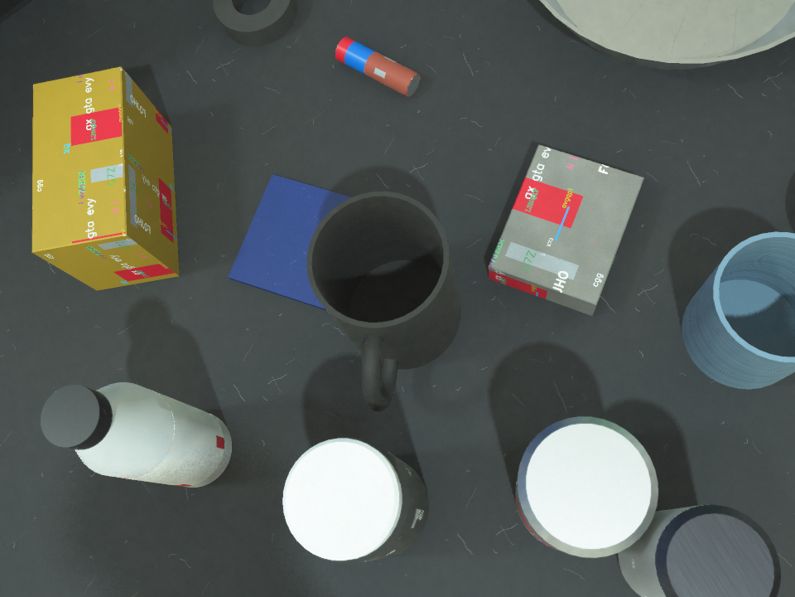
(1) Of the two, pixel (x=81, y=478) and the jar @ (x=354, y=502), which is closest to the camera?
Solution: The jar @ (x=354, y=502) is nearer.
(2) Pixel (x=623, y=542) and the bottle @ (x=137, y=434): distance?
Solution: Best guess: 0.246 m.
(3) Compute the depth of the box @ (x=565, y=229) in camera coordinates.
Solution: Roughly 0.509 m.
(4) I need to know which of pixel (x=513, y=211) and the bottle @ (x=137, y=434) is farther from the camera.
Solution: Pixel (x=513, y=211) is more distant.
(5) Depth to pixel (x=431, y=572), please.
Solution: I'd estimate 0.488 m.
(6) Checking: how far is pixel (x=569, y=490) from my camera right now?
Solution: Around 0.374 m.
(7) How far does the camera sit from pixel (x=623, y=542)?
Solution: Roughly 0.365 m from the viewpoint.
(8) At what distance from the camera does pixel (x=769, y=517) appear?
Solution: Around 0.471 m.
